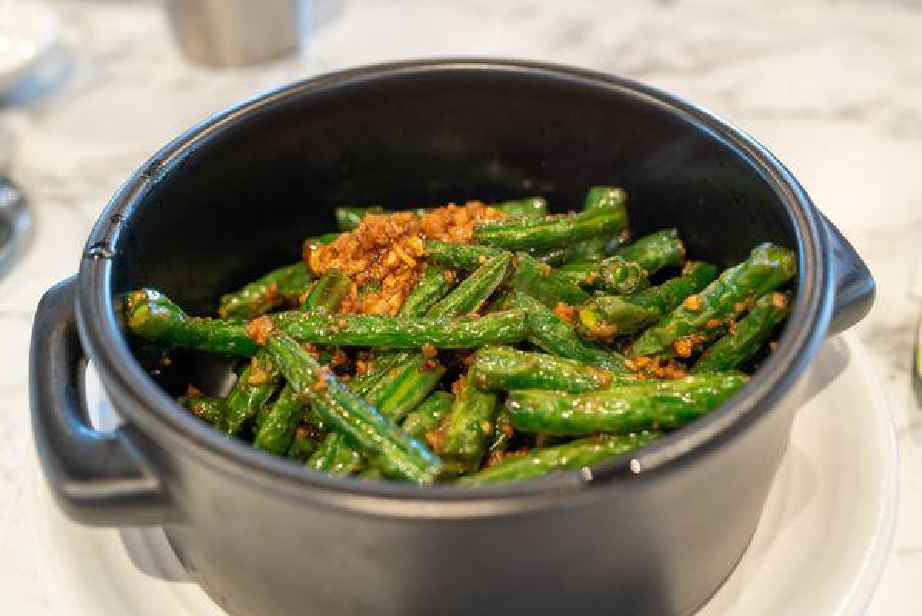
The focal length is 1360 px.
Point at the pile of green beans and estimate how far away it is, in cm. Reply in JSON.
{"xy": [485, 348], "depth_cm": 33.3}
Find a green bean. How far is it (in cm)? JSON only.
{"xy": [316, 327], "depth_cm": 34.1}
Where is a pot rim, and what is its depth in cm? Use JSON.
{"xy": [453, 496], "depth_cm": 26.3}
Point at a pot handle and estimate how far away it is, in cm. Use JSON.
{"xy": [70, 431], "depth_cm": 28.8}
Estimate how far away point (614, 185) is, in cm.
38.6
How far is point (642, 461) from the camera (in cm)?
26.7
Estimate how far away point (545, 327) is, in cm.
33.8
